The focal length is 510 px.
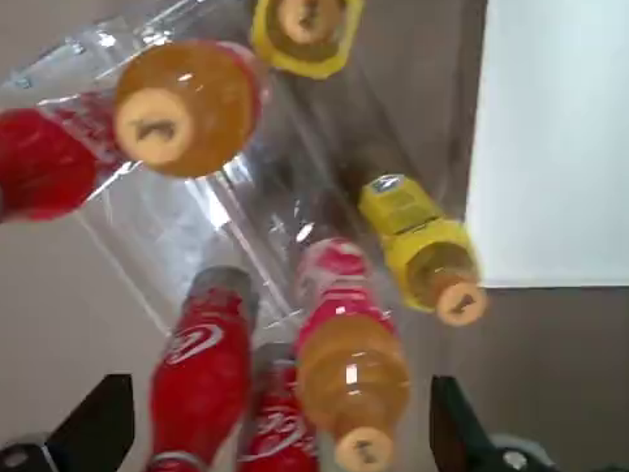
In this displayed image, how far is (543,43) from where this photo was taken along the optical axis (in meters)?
0.463

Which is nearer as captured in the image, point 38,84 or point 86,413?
point 86,413

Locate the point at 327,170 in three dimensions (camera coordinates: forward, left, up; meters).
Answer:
(0.498, -0.013, 0.065)

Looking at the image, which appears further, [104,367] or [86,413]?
[104,367]

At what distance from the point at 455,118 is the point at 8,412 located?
0.582 m

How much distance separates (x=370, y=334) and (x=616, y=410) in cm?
47.5

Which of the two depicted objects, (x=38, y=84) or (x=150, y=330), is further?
(x=150, y=330)

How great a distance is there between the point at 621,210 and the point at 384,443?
1.365 ft

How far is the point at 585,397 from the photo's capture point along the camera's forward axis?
600 millimetres

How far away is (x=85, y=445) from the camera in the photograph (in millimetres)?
113

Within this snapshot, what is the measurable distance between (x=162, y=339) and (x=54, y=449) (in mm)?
461

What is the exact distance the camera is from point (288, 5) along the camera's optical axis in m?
0.244

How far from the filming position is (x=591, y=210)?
0.520m

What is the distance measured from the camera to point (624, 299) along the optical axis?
558mm

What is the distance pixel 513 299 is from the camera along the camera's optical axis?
553 mm

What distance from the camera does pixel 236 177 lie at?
0.486m

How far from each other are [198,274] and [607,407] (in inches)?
20.72

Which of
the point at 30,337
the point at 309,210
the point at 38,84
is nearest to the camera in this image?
the point at 38,84

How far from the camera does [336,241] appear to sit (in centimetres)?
43.1

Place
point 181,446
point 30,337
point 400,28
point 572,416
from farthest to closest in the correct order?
point 572,416, point 30,337, point 400,28, point 181,446

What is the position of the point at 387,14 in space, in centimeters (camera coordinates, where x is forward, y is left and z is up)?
(45.2, -6.6, 20.1)

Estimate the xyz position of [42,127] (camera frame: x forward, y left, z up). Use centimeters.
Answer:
(20.3, 11.1, 4.4)

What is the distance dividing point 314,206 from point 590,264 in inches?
11.95
